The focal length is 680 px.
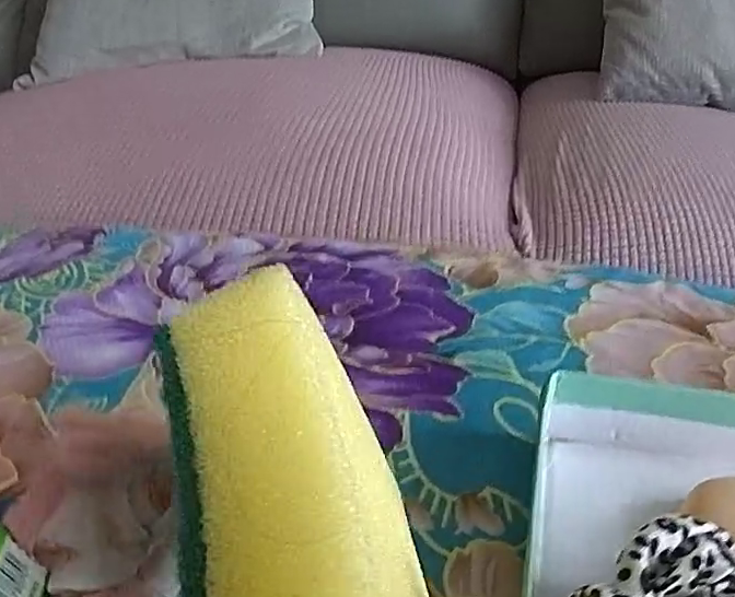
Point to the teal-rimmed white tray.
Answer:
[559,434]

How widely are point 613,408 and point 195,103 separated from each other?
0.50 metres

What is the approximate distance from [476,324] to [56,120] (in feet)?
1.67

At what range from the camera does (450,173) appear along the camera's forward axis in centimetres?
48.6

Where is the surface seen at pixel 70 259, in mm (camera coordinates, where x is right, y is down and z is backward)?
(-168, -28, -359)

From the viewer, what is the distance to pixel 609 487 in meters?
0.21

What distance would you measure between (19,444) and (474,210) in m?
0.33

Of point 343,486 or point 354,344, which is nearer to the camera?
point 343,486

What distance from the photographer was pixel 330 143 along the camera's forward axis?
20.02 inches

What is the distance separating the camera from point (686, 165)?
491mm

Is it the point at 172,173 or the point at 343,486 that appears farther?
the point at 172,173

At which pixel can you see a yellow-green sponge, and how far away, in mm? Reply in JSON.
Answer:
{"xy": [296, 543], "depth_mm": 87}

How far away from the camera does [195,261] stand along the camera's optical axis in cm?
35.5

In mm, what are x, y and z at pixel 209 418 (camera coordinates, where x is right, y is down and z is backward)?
(-26, 19, -108)

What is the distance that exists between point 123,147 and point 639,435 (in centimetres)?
45.6

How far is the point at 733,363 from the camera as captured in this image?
0.28m

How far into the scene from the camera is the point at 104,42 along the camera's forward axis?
0.76 meters

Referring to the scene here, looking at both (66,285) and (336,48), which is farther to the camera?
(336,48)

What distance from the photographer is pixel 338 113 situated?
0.56 m
